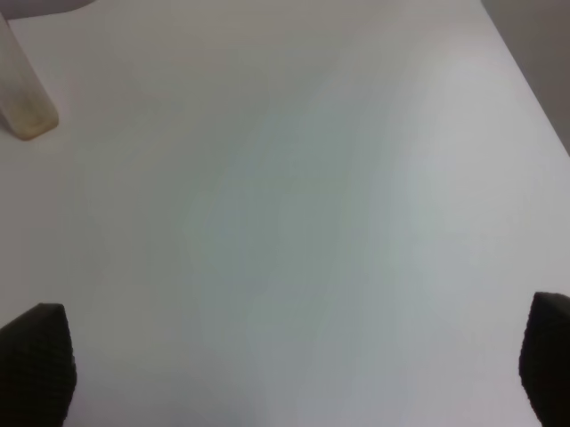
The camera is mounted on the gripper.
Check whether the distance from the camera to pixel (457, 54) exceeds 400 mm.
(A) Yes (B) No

(A) Yes

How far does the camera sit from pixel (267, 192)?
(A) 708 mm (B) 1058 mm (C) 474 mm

(C) 474 mm

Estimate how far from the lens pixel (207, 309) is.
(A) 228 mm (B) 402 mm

(B) 402 mm

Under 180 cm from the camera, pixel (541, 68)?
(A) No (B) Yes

(B) Yes

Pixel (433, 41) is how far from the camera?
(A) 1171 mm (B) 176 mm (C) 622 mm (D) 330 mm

(C) 622 mm

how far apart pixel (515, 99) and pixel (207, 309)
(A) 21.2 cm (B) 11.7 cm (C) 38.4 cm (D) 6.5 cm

(C) 38.4 cm

